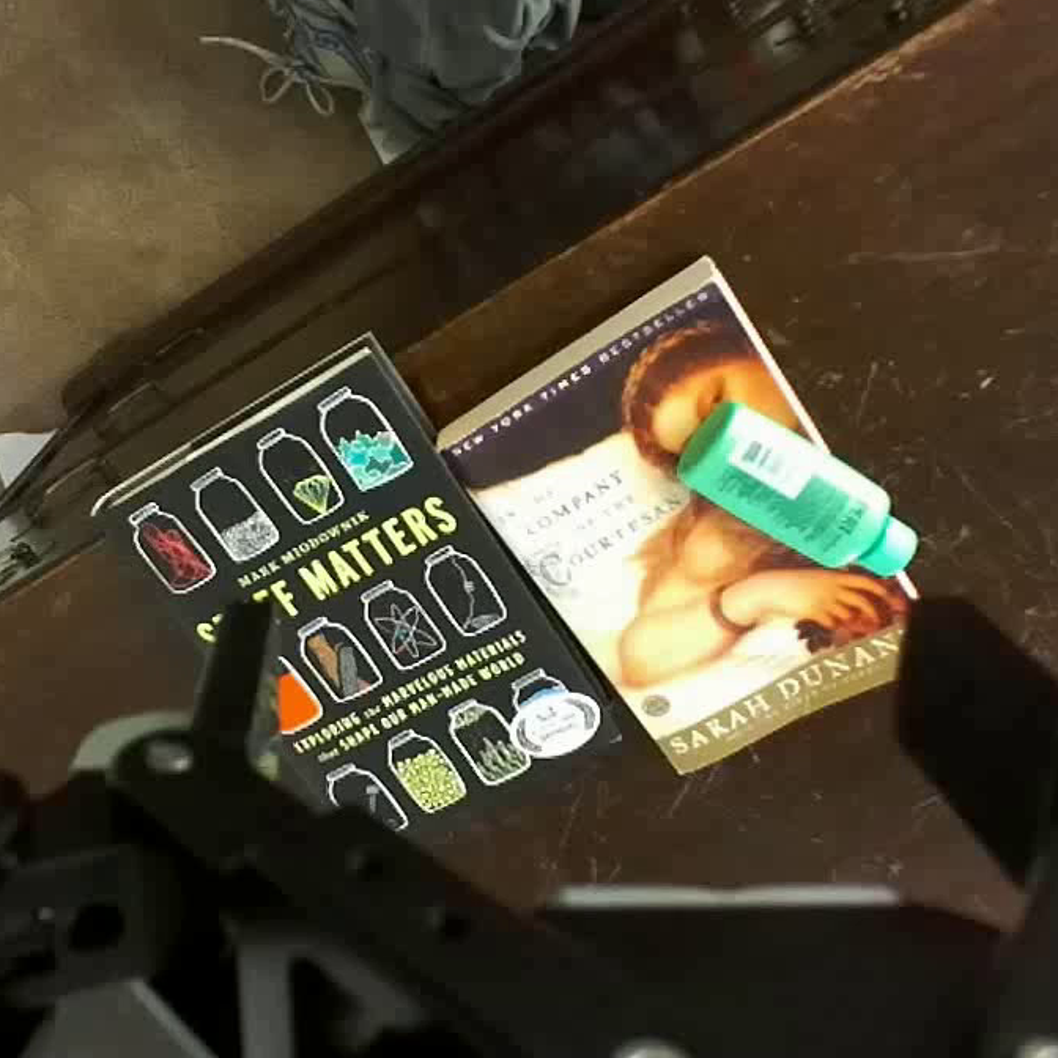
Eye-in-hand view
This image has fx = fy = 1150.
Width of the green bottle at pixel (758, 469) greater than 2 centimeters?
yes
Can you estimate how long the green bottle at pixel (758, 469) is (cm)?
Best guess, 9.8 centimeters.
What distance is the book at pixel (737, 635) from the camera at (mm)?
About 513 millimeters.
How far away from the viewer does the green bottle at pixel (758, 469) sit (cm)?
44.7 centimeters, roughly.
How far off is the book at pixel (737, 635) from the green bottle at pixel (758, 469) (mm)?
I get 98 millimeters.
